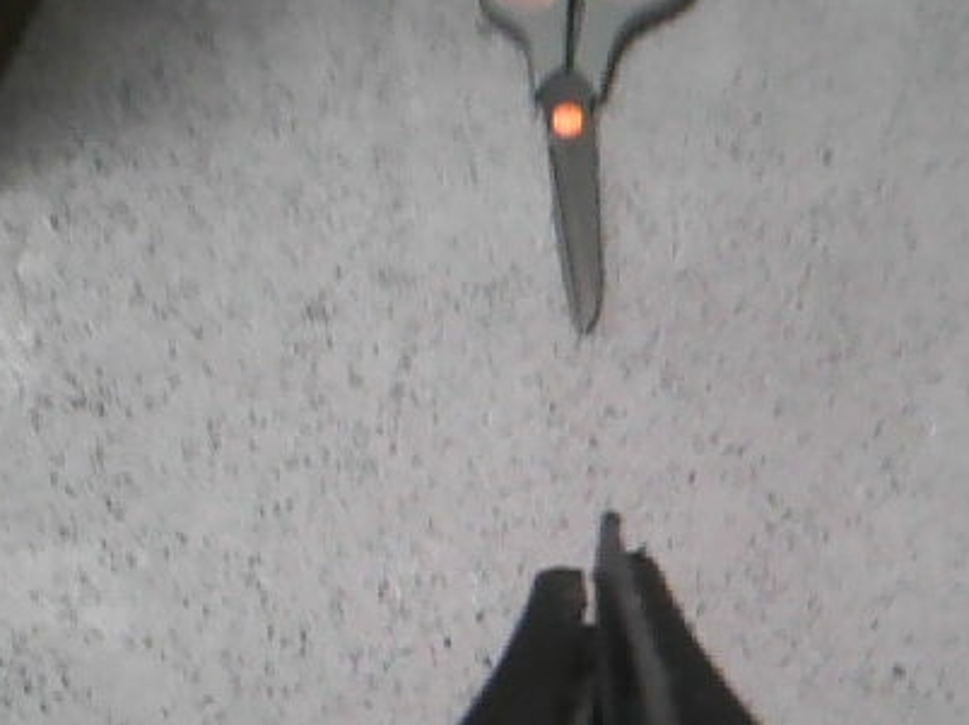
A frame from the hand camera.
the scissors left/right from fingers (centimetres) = 0.7 to the left
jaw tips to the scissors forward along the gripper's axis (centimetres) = 31.8
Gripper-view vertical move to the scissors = up
